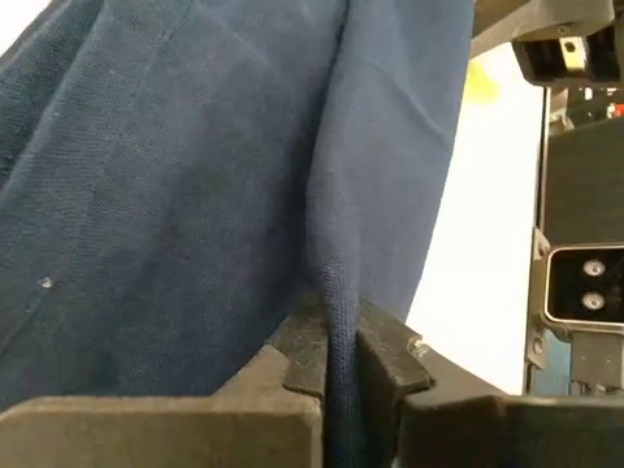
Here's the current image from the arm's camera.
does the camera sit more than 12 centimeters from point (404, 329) No
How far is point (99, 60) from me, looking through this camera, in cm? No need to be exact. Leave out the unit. 9
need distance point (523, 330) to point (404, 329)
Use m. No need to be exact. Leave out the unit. 0.18
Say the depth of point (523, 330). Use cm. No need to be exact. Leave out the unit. 23
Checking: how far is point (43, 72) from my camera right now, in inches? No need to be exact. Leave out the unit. 3
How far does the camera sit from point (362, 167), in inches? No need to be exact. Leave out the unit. 5
